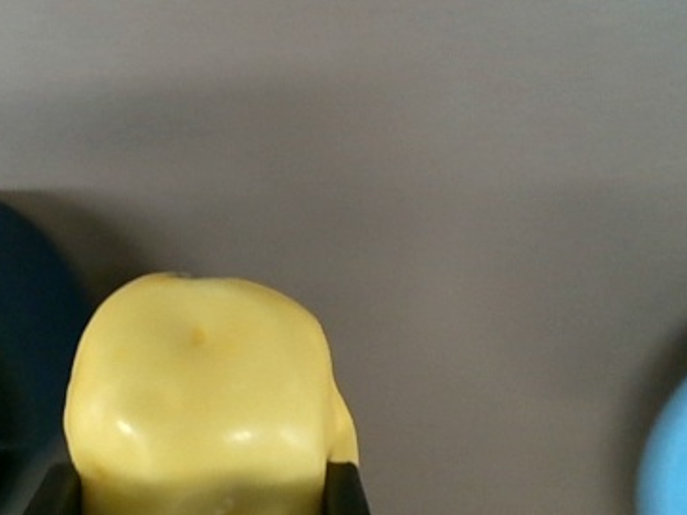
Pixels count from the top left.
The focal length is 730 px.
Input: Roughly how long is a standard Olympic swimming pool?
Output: 50 metres
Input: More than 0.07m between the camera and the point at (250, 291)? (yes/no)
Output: yes
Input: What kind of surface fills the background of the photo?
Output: A plain, smooth greyish surface
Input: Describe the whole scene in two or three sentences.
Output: A shiny, rounded yellow object sits at the lower left, between dark gripper fingers at the bottom edge. A dark blue object is partly visible at the left edge, and a light blue one with a curved edge peeks in at the lower right. The rest of the view is a plain, greyish surface with soft shadows.
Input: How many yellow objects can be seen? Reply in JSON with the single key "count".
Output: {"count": 1}
